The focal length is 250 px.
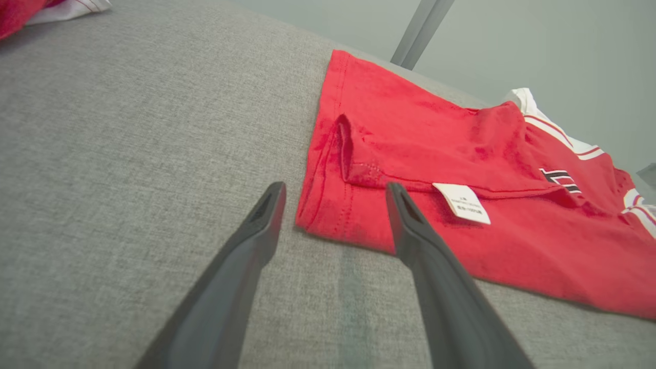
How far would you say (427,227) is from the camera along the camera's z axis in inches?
3.20

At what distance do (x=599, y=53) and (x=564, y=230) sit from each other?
72.8cm

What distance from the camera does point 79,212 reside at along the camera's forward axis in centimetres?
9.8

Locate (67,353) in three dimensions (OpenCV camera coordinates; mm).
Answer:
(-84, 58, 74)

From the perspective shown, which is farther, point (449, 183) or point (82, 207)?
point (449, 183)

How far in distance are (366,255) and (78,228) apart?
125 mm

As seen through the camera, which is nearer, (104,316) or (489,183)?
(104,316)

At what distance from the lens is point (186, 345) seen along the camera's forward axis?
0.168 feet

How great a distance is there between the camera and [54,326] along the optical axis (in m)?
0.08

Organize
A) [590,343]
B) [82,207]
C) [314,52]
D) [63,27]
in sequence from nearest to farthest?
[82,207] < [590,343] < [63,27] < [314,52]

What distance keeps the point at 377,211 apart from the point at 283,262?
57mm

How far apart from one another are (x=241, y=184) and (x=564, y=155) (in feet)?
1.14

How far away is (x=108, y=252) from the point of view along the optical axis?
3.69 inches

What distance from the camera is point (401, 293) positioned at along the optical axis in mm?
121

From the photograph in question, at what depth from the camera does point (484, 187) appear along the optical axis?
179 mm

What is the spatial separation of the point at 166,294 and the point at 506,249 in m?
0.18

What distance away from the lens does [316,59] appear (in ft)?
0.81

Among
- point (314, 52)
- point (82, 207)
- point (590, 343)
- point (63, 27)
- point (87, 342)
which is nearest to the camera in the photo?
point (87, 342)

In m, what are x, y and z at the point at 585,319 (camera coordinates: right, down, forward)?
(0.165, 0.091, 0.147)

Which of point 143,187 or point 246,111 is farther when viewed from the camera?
point 246,111

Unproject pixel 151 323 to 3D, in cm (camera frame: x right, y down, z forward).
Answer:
(-6.2, 5.2, 8.6)

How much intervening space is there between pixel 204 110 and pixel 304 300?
12.3cm

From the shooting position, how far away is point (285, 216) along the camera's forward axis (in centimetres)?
12.6
